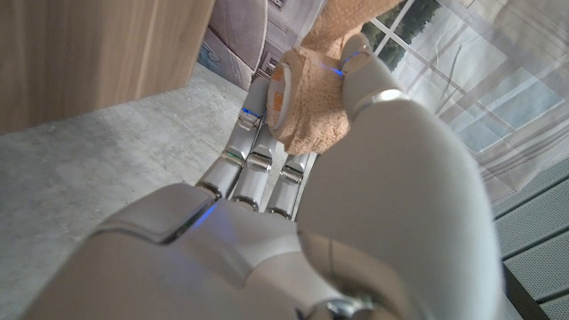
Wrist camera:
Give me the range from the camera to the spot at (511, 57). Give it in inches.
It's about 16.4 in away.
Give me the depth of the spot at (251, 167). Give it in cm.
I'd say 12.1 cm.
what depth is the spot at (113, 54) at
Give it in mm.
Roughly 312 mm from the viewpoint.
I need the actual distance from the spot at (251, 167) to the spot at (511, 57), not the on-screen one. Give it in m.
It comes to 0.616 m.
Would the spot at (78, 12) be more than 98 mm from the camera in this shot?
Yep.
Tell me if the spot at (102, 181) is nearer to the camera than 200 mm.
Nope.
